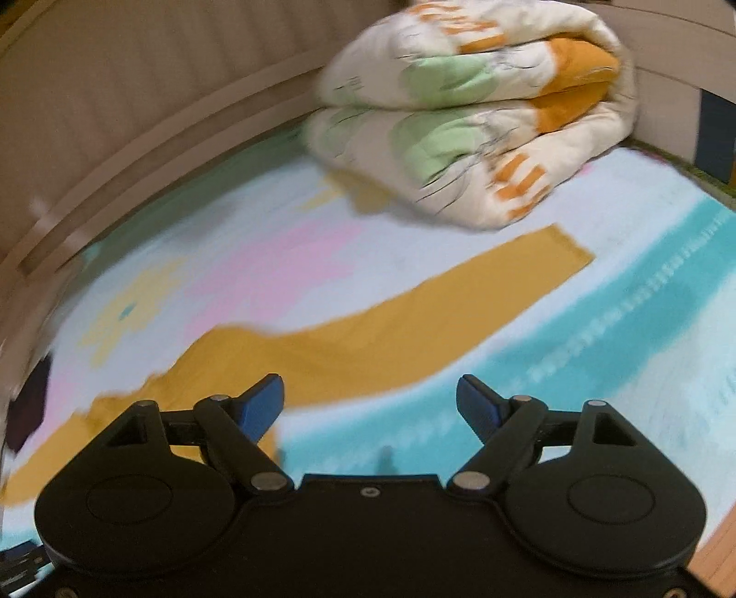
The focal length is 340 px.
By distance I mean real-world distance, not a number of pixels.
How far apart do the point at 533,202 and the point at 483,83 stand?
172 mm

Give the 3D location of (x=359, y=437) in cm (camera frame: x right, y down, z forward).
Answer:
(-1.1, 10.7, 27.4)

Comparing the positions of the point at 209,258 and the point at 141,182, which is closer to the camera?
the point at 209,258

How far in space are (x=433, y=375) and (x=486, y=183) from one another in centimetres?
27.5

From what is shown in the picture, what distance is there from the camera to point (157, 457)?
0.06 meters

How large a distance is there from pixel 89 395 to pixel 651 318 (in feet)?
2.55

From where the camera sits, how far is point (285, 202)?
2.067ft

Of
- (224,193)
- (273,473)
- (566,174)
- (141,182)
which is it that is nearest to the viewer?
(273,473)

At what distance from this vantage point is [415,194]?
1.484ft

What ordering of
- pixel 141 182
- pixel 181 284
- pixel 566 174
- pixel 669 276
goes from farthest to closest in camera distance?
pixel 141 182 → pixel 181 284 → pixel 566 174 → pixel 669 276

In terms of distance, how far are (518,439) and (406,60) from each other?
1.383ft

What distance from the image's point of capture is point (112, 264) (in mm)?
753

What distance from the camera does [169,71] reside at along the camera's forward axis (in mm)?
762

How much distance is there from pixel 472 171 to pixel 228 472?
44.2 centimetres

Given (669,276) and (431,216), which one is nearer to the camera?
(669,276)

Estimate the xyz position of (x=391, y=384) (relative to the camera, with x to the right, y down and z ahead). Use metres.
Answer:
(0.016, 0.068, 0.302)

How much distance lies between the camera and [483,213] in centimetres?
41.4

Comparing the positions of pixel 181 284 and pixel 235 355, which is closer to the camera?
pixel 235 355

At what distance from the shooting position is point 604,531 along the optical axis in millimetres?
37

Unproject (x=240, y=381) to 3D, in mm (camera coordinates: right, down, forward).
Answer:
(-140, 77, 341)

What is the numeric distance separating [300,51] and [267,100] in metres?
0.21

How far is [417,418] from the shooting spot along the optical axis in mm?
273

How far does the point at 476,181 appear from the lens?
1.364 feet
